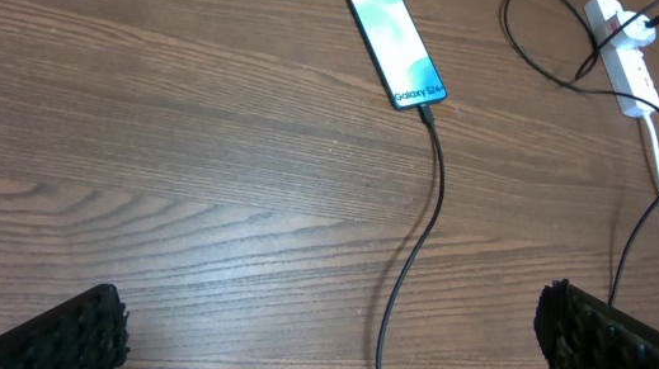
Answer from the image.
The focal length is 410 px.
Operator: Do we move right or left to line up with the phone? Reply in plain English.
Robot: Pretty sure it's right.
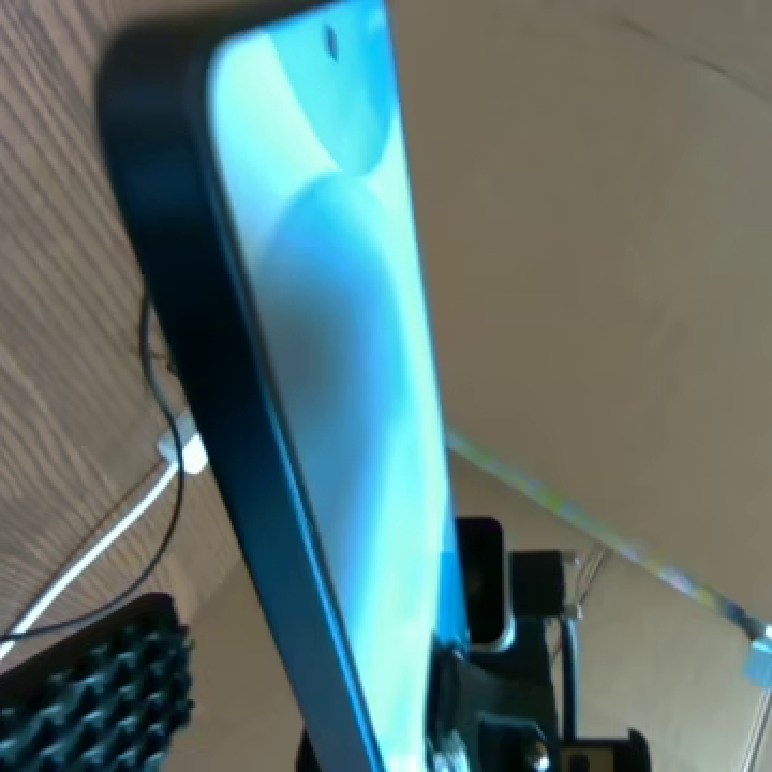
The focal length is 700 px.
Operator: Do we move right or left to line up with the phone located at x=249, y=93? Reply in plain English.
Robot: Pretty sure it's left.
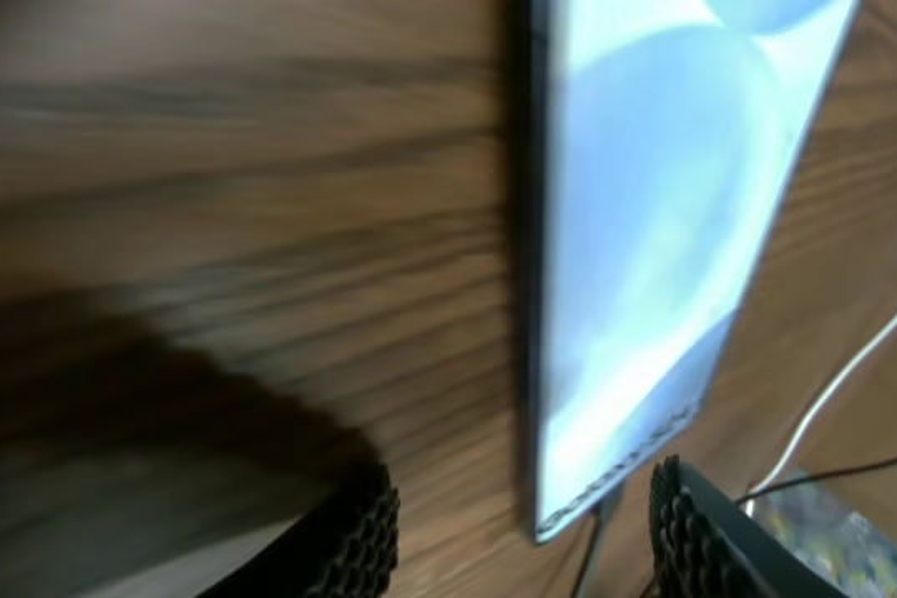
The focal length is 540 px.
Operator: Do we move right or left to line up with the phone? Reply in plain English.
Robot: Pretty sure it's right.
